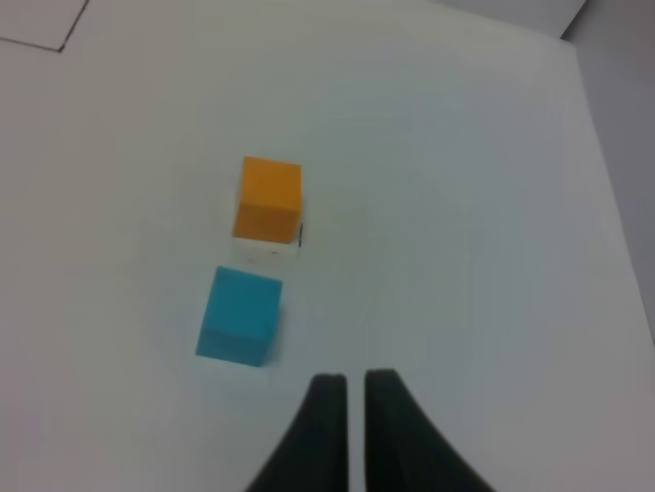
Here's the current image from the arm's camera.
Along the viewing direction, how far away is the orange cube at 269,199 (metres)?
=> 0.407 metres.
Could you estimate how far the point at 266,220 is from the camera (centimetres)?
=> 41.7 centimetres.
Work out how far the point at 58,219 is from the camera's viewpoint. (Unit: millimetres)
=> 404 millimetres.
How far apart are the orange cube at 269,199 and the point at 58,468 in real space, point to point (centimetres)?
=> 19.5 centimetres.
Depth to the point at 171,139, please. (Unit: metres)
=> 0.471 metres.
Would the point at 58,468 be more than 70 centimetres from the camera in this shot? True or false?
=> False.
